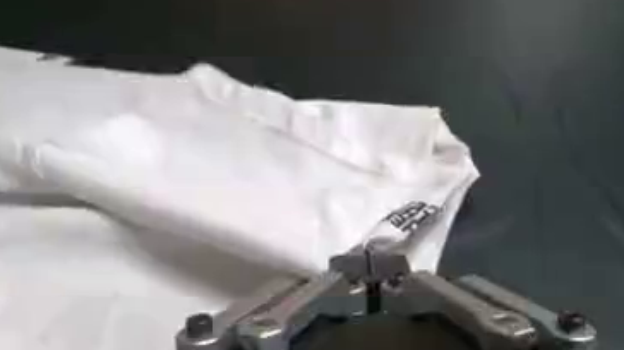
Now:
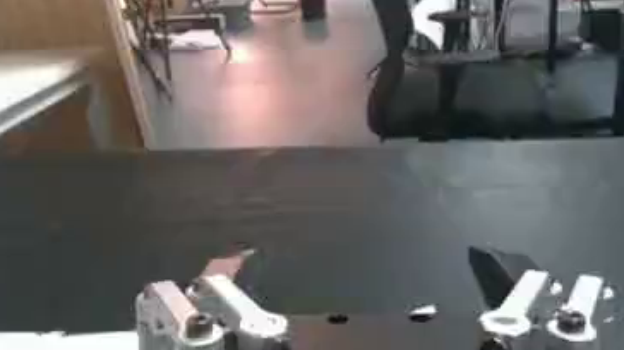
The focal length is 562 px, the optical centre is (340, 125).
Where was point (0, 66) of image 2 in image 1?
out of view
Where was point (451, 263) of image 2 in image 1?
[462, 48]
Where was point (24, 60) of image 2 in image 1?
out of view
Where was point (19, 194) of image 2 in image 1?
out of view
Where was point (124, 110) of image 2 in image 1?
out of view
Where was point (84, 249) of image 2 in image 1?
out of view
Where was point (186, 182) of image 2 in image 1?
out of view
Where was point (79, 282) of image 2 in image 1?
out of view
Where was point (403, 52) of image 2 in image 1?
out of view
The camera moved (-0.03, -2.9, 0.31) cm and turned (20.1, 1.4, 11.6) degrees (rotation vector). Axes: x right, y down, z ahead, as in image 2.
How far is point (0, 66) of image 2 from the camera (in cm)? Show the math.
In image 1: out of view, so can't triangulate
Estimated depth ≈ 127.8 cm
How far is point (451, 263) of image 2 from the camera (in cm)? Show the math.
In image 1: (462, 48)
Lens distortion: small
Without the rotation = (462, 48) rotated by (-20.1, -1.4, -11.6) degrees = (451, 224)
Shift in y = 224 − 263 = -39 px
Pixels from centre = 224 − 125 = 99 px
Depth = (focal length × move down − pixels from centre × move ahead) ÷ shift = (562 × (-2.9) − 99 × 0.31) ÷ (-39) = (-1629.8 − 30.69) ÷ (-39) = -1660.49 ÷ (-39) = 42.6 cm
